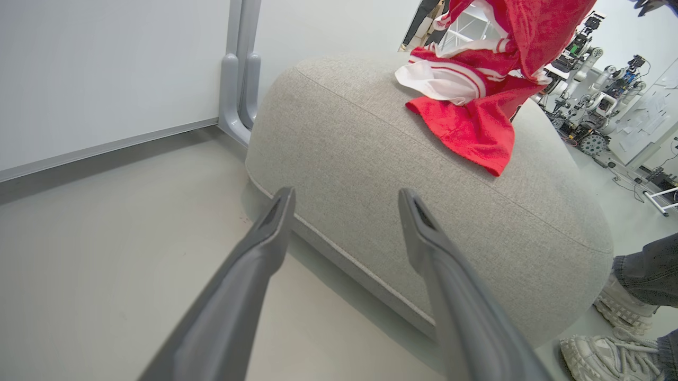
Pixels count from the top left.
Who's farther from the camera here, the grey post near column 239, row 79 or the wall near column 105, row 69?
The grey post
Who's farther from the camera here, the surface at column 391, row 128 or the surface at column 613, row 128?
The surface at column 613, row 128
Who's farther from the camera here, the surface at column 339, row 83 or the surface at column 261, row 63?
The surface at column 261, row 63
